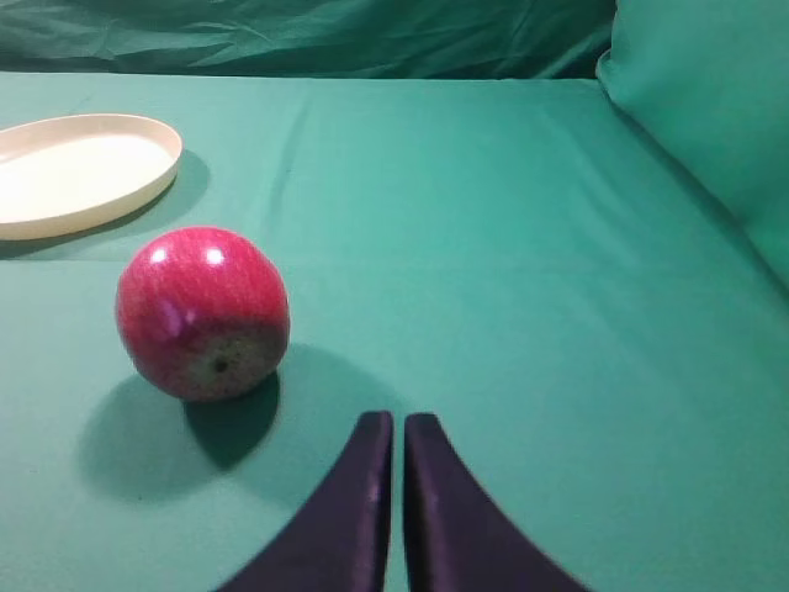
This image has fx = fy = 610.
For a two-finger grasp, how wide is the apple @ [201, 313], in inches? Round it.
around 3 in

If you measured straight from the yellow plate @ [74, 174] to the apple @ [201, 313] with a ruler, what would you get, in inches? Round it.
around 12 in

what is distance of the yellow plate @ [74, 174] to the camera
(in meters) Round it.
around 0.50 m

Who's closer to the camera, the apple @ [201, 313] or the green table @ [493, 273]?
the apple

